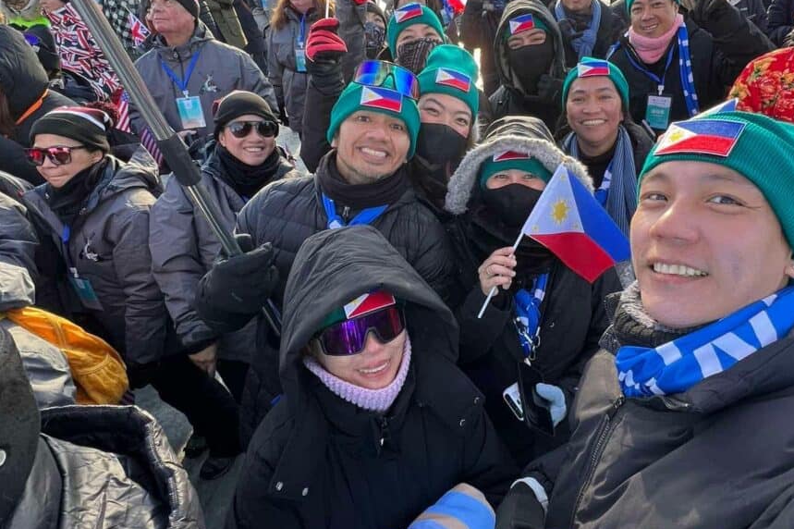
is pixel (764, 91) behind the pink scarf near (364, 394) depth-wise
yes
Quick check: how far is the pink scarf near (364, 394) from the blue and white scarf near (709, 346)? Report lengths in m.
0.53
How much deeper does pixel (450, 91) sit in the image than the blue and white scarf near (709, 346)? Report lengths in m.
0.90
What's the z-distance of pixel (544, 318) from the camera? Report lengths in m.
1.32
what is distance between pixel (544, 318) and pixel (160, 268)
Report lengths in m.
0.88
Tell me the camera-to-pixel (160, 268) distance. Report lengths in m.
1.43
